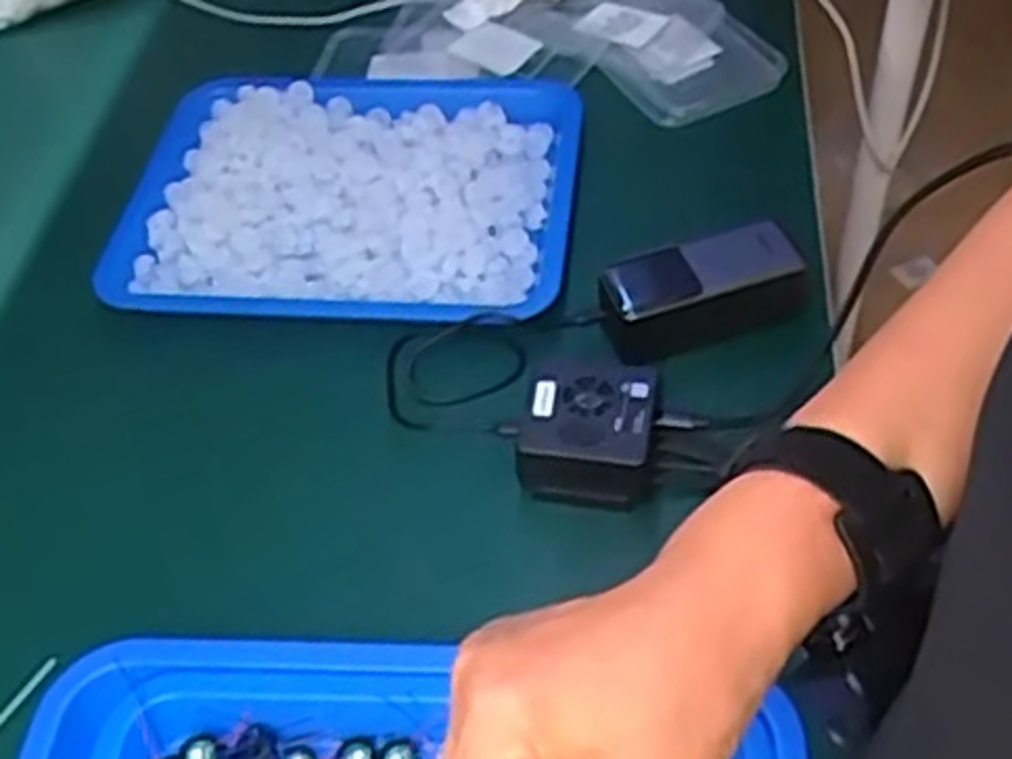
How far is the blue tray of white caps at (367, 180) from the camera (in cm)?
87.0
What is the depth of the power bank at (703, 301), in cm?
77.6
